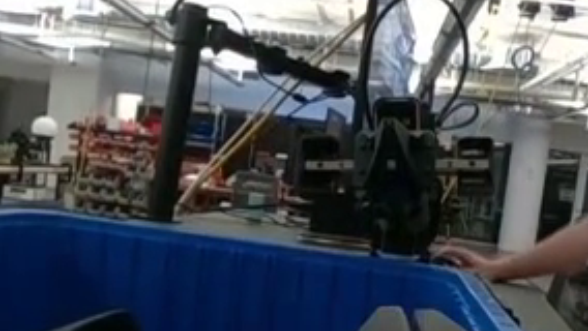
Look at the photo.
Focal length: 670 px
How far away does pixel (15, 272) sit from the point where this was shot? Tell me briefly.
The camera is 63.2 centimetres from pixel (15, 272).
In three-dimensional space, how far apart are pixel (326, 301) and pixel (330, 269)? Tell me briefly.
~2.6 centimetres
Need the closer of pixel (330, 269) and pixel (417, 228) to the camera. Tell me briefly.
It looks like pixel (330, 269) is nearer.
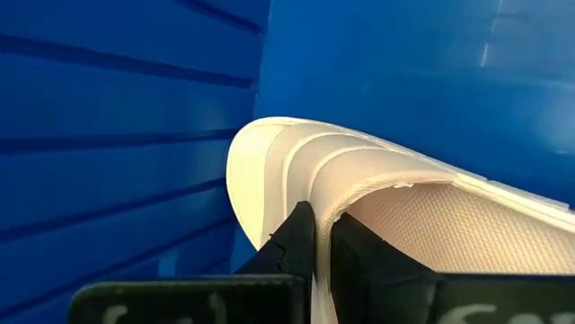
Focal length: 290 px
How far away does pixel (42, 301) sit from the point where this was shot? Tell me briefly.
The camera is 11.7 centimetres from pixel (42, 301).
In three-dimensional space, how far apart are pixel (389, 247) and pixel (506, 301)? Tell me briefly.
~3.5 centimetres
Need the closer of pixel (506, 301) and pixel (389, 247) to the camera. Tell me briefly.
It looks like pixel (506, 301) is nearer.
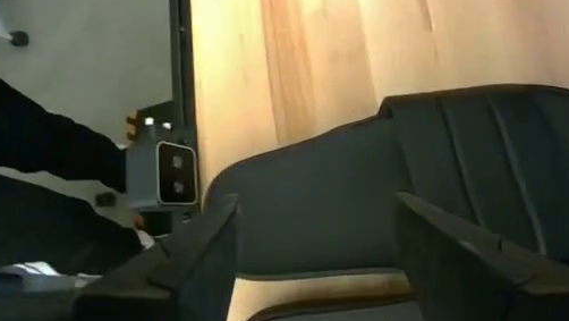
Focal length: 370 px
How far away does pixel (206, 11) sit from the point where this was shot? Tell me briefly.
The camera is 31.4 centimetres from pixel (206, 11).
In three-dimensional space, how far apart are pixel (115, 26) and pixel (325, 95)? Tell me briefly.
~144.1 centimetres
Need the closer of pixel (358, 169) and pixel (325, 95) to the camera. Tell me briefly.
It looks like pixel (358, 169) is nearer.
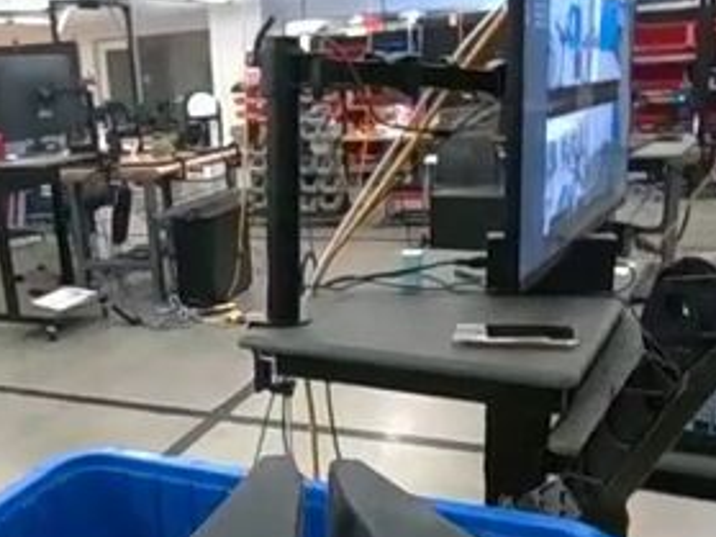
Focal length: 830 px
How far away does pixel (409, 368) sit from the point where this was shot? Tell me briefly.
The camera is 102.3 centimetres from pixel (409, 368).
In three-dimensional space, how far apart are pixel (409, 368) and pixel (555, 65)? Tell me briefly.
~38.8 centimetres
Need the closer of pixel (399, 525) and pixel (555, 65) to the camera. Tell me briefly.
It looks like pixel (399, 525) is nearer.
